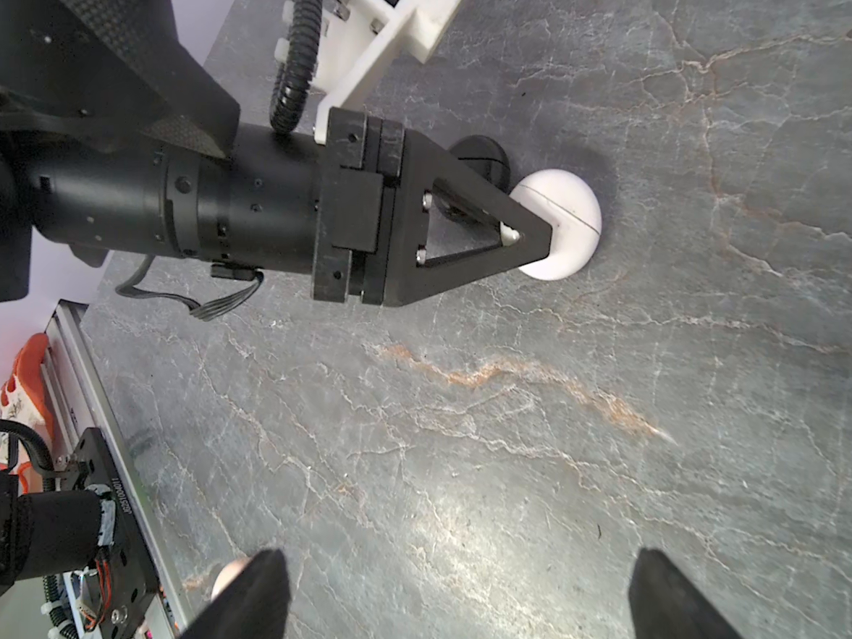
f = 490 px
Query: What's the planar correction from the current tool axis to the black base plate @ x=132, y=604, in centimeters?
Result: Move the gripper 25.4 cm to the left and 28.8 cm down.
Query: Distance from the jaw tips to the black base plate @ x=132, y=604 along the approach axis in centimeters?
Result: About 18.4 cm.
